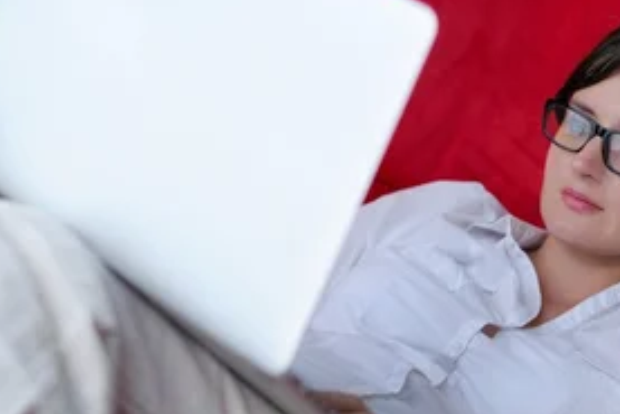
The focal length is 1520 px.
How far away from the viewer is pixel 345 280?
1.47 metres

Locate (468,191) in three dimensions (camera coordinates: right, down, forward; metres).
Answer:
(0.16, -0.02, 1.56)

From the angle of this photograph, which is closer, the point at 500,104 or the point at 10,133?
the point at 10,133

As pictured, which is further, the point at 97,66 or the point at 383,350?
the point at 383,350

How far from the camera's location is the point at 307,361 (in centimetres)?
136

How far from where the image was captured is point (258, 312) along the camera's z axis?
2.79 ft

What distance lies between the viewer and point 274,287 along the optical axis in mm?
843

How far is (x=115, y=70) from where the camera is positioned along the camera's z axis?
2.92 feet

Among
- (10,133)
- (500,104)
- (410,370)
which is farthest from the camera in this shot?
(500,104)

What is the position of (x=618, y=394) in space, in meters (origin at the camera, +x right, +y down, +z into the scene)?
(0.27, 0.16, 1.32)

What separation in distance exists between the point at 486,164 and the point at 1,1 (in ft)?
2.65

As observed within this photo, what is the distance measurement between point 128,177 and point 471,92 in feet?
2.82

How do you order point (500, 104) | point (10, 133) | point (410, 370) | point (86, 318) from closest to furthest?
point (86, 318) < point (10, 133) < point (410, 370) < point (500, 104)

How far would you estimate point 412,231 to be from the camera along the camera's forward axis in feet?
4.96

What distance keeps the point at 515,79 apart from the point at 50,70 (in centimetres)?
86

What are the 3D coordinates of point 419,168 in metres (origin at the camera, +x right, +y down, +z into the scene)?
(0.12, -0.04, 1.68)

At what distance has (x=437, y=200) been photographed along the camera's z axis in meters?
1.54

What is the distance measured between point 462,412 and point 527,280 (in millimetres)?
175

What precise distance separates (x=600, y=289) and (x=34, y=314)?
0.77 m

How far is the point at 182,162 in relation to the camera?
2.84ft

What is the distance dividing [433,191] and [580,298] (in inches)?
7.9

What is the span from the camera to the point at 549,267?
1.47 meters
